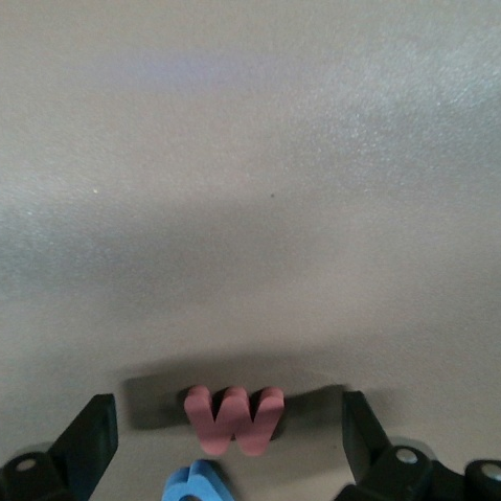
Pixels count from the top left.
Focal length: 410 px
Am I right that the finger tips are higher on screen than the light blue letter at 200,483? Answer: Yes.
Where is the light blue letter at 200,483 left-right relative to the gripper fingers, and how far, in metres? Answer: 0.011 metres left, roughly.
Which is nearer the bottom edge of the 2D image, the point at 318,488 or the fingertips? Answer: The point at 318,488 is nearer the bottom of the 2D image than the fingertips.
